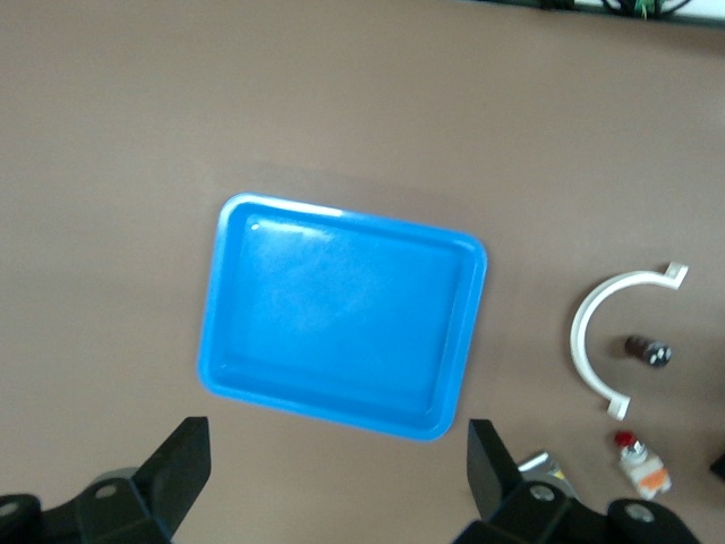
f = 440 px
Give the depth of pixel x=51, y=300 relative to the camera. I need it in millimeters. Just the number.

605

Tell me the distance from the viewpoint to pixel x=24, y=503. I need it in millimeters. Just the number.

98

How far back from the lens is pixel x=424, y=137? I need it in millimeters. Just the number.

545

Looking at this photo, what's the depth of pixel x=689, y=83? I need it in millimeters. Just the number.

516

Is pixel x=607, y=245 more in the foreground than pixel x=581, y=515? Answer yes or no.

no

If I'm looking through this camera, how far away is pixel x=376, y=381? I need it in millimeters. Just the number.

579

What is the Euclidean distance between pixel x=689, y=83 and pixel x=424, y=137? I need it in millimeters. Just the number.

317

